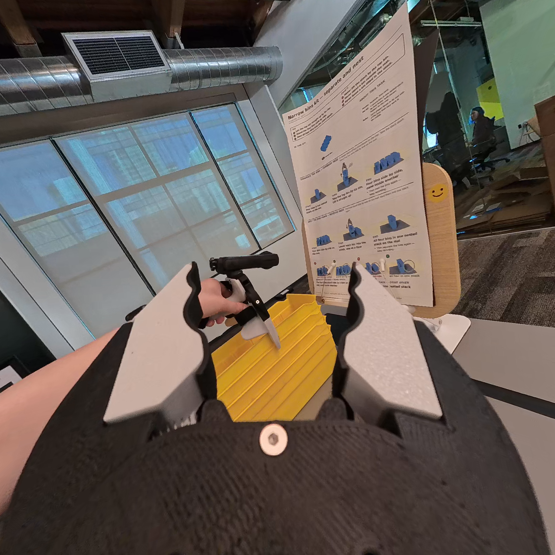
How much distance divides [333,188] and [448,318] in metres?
0.378

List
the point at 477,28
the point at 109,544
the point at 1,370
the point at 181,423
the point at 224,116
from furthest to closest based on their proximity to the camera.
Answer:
1. the point at 477,28
2. the point at 224,116
3. the point at 1,370
4. the point at 181,423
5. the point at 109,544

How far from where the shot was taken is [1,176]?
222.0 centimetres

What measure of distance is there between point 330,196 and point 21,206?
322.0 centimetres

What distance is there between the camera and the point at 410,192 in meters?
0.355

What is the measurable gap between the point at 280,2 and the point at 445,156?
3.588m

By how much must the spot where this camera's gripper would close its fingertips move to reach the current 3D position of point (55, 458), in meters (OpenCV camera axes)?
(-0.047, 0.053, -0.102)

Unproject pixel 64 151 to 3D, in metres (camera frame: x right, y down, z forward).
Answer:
(-2.239, -1.329, 2.453)

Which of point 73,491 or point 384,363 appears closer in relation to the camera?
point 73,491

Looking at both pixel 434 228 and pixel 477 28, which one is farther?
pixel 477 28

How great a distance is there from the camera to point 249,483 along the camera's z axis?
4.4 centimetres

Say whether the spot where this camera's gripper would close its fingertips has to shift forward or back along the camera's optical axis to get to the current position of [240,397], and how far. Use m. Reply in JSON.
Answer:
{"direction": "forward", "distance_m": 0.240}

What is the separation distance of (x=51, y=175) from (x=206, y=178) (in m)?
1.597

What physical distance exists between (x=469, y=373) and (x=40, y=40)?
365.1cm

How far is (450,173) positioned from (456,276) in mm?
5221

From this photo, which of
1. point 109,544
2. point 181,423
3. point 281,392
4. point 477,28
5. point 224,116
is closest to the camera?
point 109,544

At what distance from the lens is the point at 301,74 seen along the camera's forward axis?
108.55 inches

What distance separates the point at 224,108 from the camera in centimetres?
333.0

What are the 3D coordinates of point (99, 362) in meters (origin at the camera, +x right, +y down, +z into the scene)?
(-0.055, 0.026, 0.072)

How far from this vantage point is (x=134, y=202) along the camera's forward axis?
2.756 metres

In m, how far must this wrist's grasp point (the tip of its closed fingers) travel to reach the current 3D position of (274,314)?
0.409

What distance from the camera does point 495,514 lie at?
0.043 m

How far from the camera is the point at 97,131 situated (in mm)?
2593

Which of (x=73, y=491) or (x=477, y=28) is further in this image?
(x=477, y=28)

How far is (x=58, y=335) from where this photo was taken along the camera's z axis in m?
2.326

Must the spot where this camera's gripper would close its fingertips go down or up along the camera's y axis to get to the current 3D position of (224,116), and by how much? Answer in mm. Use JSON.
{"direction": "up", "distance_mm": 2286}

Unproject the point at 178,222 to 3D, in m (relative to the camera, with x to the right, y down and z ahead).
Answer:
(-1.268, -0.708, 2.992)
